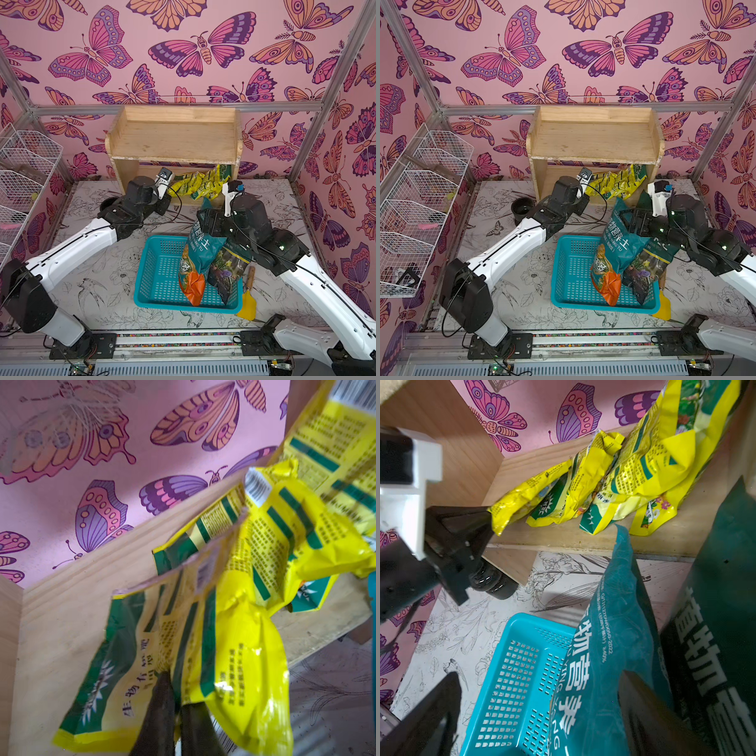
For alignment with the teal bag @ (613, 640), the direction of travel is right.
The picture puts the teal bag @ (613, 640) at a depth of one hundred sixty-nine millimetres.
